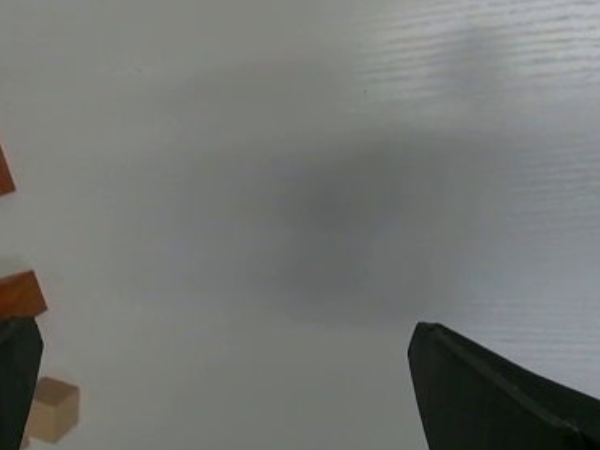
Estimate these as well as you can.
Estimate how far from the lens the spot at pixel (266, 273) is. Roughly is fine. 378mm
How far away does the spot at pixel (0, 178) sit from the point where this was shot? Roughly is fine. 397mm
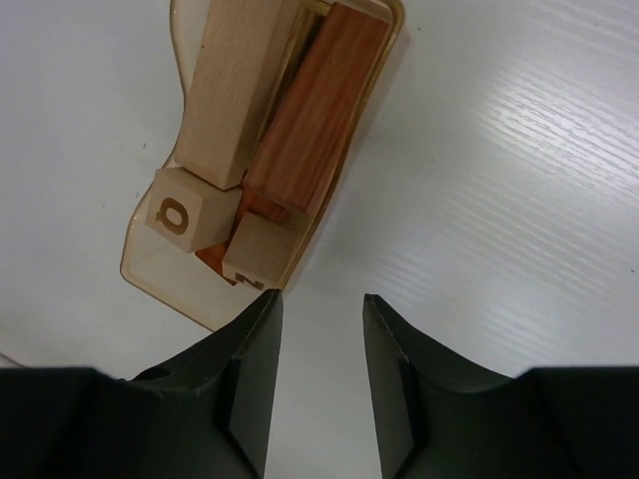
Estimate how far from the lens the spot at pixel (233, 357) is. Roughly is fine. 83mm
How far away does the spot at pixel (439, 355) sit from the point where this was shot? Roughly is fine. 85mm
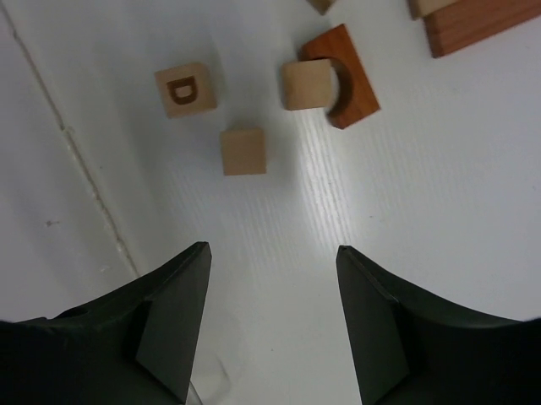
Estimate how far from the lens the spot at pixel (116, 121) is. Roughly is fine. 243mm
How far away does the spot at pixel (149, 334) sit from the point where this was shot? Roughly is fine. 83mm
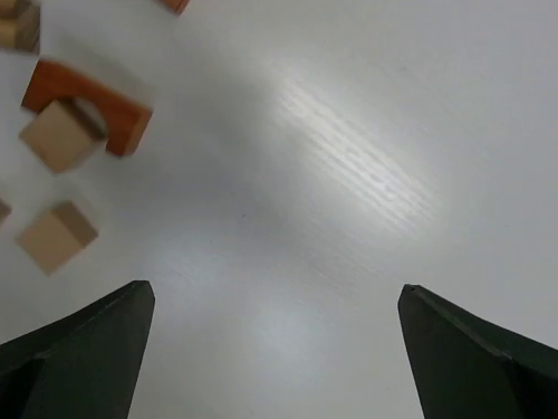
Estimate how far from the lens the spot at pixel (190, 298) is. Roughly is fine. 306mm
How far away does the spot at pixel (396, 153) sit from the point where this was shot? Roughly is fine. 291mm
